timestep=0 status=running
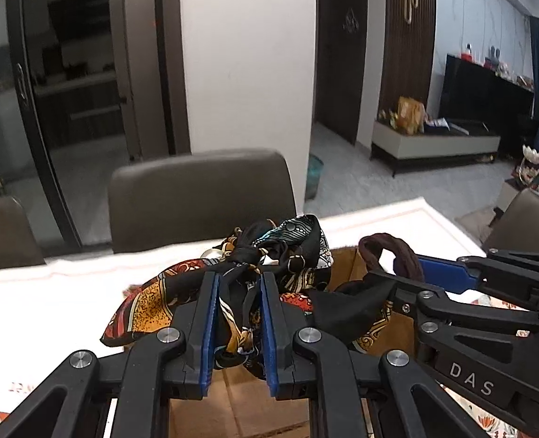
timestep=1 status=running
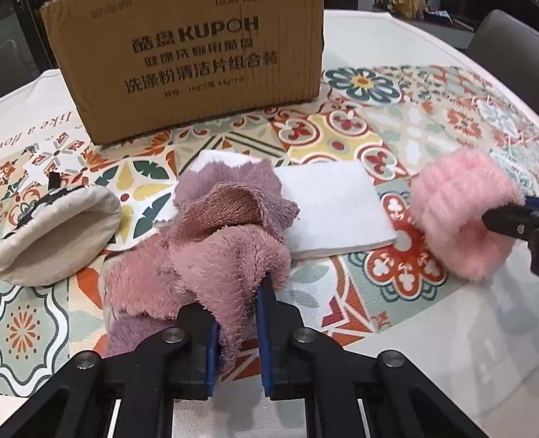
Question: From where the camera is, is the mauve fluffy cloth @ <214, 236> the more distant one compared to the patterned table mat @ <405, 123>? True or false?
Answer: False.

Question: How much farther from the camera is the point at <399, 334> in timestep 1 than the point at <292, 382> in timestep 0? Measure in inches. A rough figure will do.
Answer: 3 inches.

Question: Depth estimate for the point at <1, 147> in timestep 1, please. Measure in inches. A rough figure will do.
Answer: 11 inches.

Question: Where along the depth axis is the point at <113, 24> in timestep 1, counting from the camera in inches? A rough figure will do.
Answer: 6 inches.

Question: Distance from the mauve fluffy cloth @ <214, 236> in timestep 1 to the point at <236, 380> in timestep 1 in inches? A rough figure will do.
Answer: 3 inches.

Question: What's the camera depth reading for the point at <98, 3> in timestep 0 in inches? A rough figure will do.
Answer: 80 inches.

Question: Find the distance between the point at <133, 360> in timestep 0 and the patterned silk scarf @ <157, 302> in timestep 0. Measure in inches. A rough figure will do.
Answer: 2 inches.

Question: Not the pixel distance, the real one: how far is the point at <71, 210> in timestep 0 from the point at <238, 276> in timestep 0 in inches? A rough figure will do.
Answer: 86 inches.

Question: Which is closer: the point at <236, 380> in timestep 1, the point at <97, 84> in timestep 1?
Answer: The point at <236, 380> in timestep 1.

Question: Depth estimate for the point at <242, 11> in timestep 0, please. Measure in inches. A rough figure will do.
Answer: 38 inches.

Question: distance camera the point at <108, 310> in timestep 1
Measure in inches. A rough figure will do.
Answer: 6 inches.

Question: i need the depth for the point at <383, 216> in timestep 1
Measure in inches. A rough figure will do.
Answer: 8 inches.

